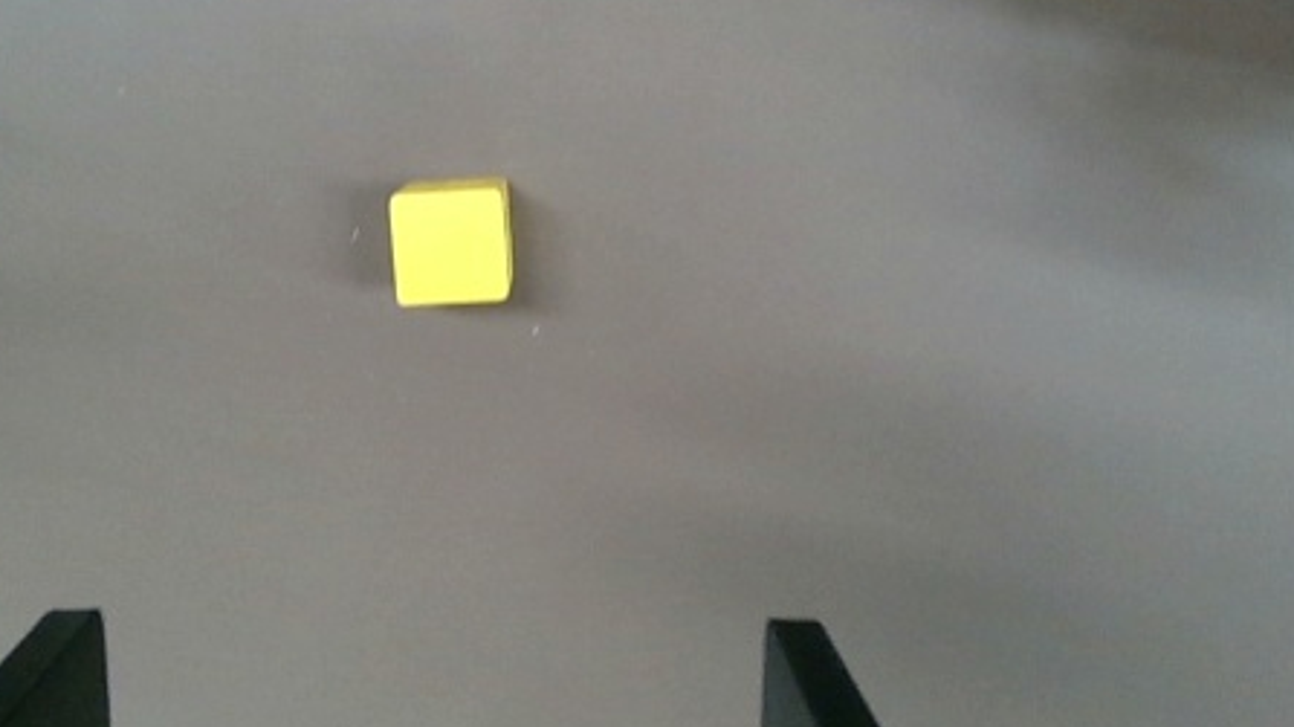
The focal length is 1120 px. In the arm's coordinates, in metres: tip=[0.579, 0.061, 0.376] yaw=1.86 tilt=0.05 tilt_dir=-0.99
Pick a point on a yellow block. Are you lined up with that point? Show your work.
Yellow block: pixel (450, 227)
Going straight down, the gripper lands at: (527, 260)
Offset right in the picture ≈ -0.032 m
Offset up in the picture ≈ 0.022 m
Picture right, in the arm's axes = (cos(yaw), sin(yaw)) = (cos(1.86), sin(1.86)) = (-0.285, 0.958)
Picture up, in the arm's axes = (-sin(yaw), cos(yaw)) = (-0.958, -0.285)
Move = offset right × picture right + offset up × picture up = -0.032 × (-0.285, 0.958) + 0.022 × (-0.958, -0.285) = (-0.012, -0.037) m
Goal = tip + move = (0.579, 0.061) + (-0.012, -0.037) = (0.567, 0.024) m
Length of the move = √((-0.012)² + (-0.037)²) = 0.039 m
Lined up (within 0.02 m)? 0.039 ≥ 0.02, so no
